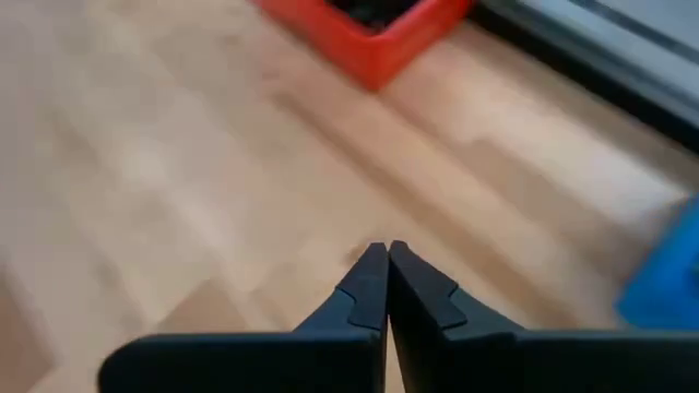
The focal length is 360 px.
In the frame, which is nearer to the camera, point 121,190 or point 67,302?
point 67,302

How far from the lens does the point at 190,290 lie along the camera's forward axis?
0.186 meters

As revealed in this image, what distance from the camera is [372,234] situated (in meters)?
0.195

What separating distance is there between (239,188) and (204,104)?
2.76 inches

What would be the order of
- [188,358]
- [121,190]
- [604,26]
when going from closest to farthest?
[188,358] < [121,190] < [604,26]

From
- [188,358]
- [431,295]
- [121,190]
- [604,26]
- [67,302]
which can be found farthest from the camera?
[604,26]

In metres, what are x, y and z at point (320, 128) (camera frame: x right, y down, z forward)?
(-0.023, -0.043, 0.223)

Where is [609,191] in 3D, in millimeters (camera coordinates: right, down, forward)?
(142, -3, 198)

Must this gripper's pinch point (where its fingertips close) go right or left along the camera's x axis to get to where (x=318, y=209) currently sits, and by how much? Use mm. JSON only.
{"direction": "left", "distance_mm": 32}

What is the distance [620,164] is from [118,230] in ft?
0.960

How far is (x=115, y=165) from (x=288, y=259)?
0.129m

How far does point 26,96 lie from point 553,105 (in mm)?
354

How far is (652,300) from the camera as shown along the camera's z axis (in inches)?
5.52

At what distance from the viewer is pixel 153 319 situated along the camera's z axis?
0.595ft

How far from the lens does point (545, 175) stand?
204 mm

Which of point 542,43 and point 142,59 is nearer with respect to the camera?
point 542,43

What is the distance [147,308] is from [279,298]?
69 mm

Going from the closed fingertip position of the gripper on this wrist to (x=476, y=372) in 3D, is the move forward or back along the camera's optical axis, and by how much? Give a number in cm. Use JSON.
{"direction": "back", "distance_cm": 6.4}

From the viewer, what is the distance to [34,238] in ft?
0.663

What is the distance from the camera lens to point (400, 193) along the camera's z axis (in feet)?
0.667

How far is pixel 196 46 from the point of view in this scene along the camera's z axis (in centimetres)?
25.6

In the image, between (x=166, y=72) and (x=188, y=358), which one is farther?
(x=166, y=72)

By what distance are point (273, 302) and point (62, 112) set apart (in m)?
0.200

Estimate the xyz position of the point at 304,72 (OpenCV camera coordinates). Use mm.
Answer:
(-36, -85, 242)

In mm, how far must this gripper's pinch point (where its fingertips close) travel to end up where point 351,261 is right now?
83

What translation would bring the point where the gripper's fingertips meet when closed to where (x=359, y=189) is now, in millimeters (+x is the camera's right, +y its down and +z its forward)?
(-9, -23, 96)

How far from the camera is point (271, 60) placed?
24.7 centimetres
